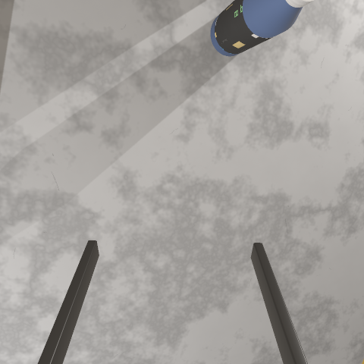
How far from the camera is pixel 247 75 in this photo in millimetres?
381

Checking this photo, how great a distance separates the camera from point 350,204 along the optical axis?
0.47 meters

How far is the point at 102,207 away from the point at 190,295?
0.645 feet

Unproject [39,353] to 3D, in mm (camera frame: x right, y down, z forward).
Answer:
(-203, 245, 393)

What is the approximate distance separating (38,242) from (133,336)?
8.12 inches

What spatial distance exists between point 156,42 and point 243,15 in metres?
0.11

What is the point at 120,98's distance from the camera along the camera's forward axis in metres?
0.35

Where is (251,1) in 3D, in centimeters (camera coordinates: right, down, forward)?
(6.3, -16.5, 25.7)

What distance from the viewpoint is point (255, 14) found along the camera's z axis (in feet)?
0.85

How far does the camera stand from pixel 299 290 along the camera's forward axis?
0.49 metres

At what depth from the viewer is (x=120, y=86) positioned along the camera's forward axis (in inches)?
13.50

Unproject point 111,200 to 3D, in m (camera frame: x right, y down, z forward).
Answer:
(-0.094, 0.025, 0.371)

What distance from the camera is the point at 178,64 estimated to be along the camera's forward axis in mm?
354

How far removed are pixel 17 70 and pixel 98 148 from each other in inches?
4.82

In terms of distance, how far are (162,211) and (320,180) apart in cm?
25.7

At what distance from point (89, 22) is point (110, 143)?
0.14 metres

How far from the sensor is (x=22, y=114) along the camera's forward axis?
0.32 meters

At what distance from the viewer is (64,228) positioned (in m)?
0.36
